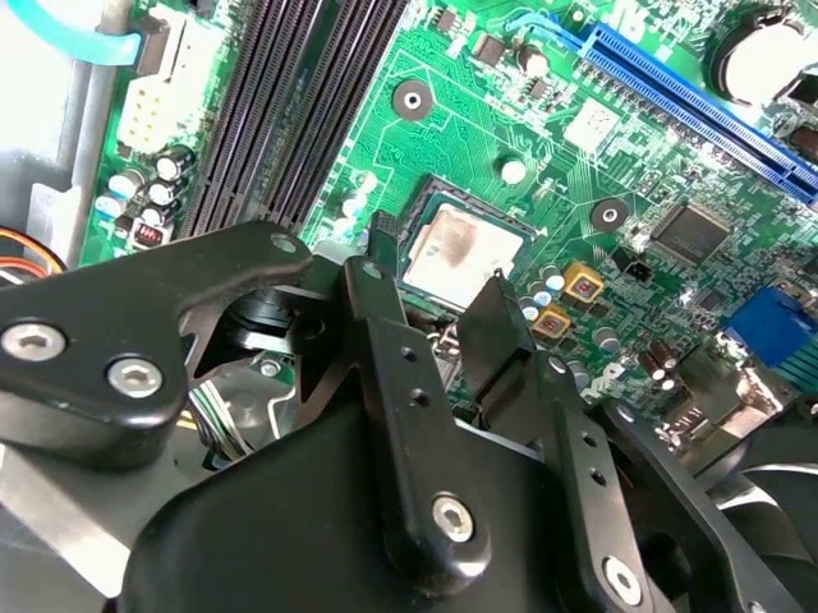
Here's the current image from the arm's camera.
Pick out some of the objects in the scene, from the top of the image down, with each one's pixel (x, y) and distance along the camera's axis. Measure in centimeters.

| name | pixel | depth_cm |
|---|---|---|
| black square microchip | [446, 21] | 13.9 |
| blue PCI slot | [600, 45] | 13.4 |
| blue cable | [91, 46] | 11.1 |
| black square microchip | [491, 51] | 14.2 |
| cylindrical capacitor | [532, 60] | 13.4 |
| green motherboard | [492, 132] | 15.5 |
| cylindrical capacitor | [175, 160] | 15.1 |
| cylindrical capacitor | [127, 183] | 15.8 |
| cylindrical capacitor | [161, 192] | 15.5 |
| cylindrical capacitor | [113, 206] | 16.2 |
| black RAM slot | [293, 206] | 16.4 |
| cylindrical capacitor | [156, 215] | 16.0 |
| black square microchip | [690, 235] | 17.1 |
| silver CPU chip | [451, 257] | 17.2 |
| cylindrical capacitor | [554, 280] | 17.4 |
| cylindrical capacitor | [529, 309] | 18.1 |
| cylindrical capacitor | [605, 337] | 18.8 |
| cylindrical capacitor | [660, 349] | 19.1 |
| cylindrical capacitor | [647, 360] | 19.5 |
| cylindrical capacitor | [580, 373] | 20.1 |

